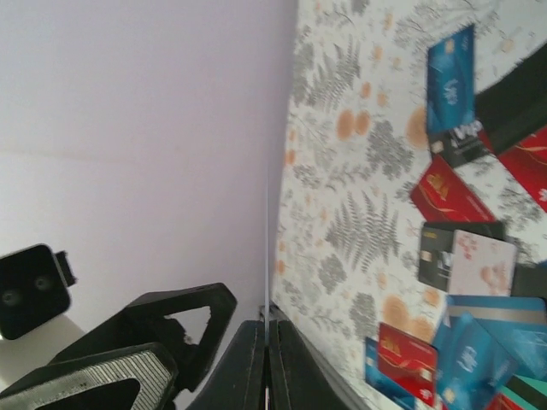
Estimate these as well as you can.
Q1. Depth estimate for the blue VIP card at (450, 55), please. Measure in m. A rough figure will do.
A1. Roughly 0.33 m.

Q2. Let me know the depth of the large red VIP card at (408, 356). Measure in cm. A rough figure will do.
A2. Maybe 36 cm.

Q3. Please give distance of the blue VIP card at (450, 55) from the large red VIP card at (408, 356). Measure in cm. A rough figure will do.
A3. Somewhere around 29 cm.

